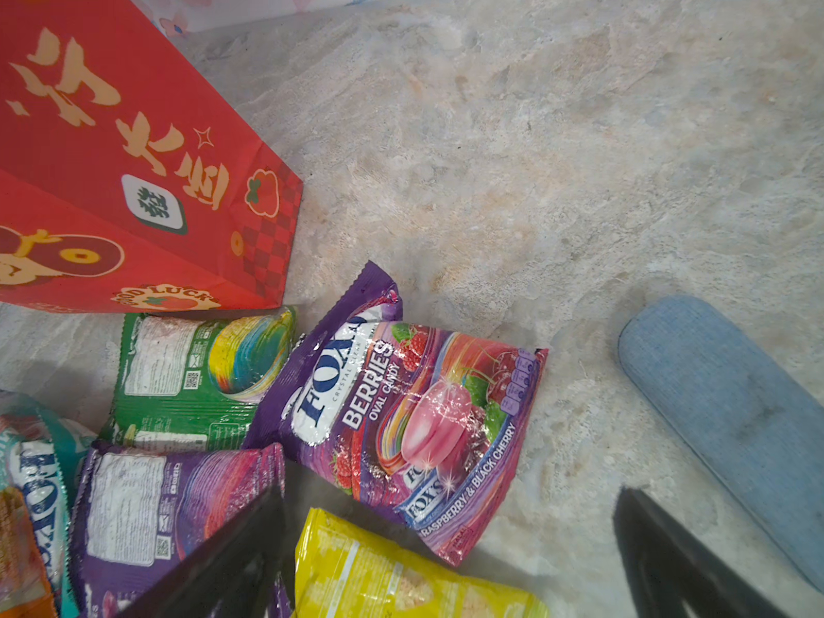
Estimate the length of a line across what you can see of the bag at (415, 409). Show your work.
Actual span ~ 14.9 cm
Opposite edges: (301, 344), (515, 467)
Apparent span = sqrt((515 - 301)**2 + (467 - 344)**2) = 247 px
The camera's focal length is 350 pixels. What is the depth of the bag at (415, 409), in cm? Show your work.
Distance = focal length * actual span / apparent span = 350 * 14.9 / 247 = 21.1 cm
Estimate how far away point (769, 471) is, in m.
0.172
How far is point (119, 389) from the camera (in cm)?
26.4
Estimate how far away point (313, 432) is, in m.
0.209
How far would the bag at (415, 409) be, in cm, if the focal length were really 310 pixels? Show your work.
Distance = focal length * actual span / apparent span = 310 * 14.9 / 247 = 18.7 cm
